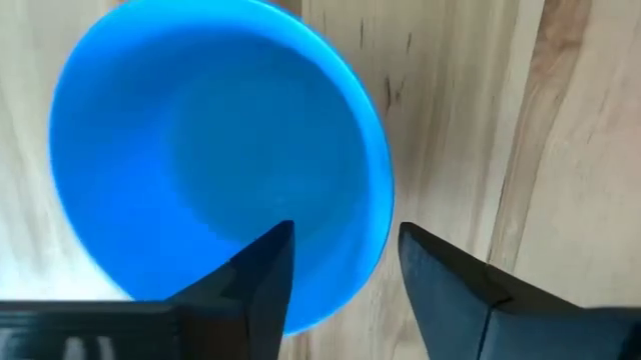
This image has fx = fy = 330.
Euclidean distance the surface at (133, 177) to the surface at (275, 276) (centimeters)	9.2
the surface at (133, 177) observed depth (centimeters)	13.4
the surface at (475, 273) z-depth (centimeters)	7.1
